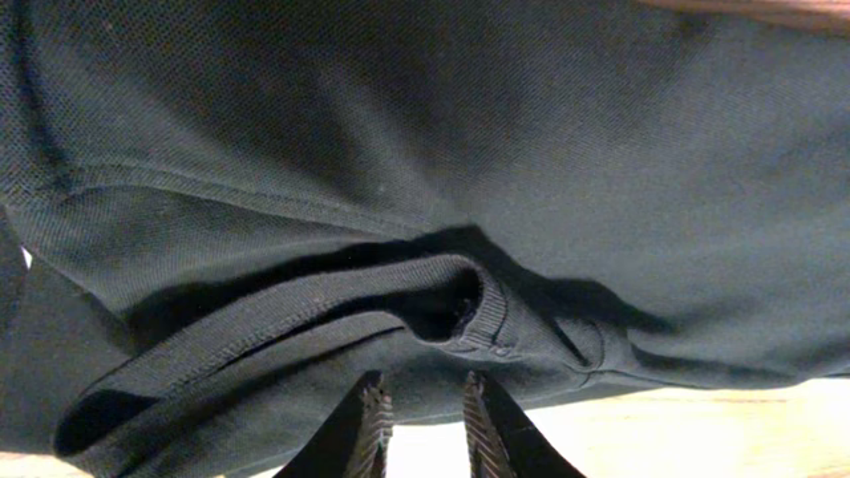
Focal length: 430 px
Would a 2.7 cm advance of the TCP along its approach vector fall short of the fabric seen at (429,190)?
Yes

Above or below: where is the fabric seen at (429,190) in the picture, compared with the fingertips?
Above

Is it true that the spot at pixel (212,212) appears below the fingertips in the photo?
No

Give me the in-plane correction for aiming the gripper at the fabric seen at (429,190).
Right by 0.1 cm, then up by 3.0 cm

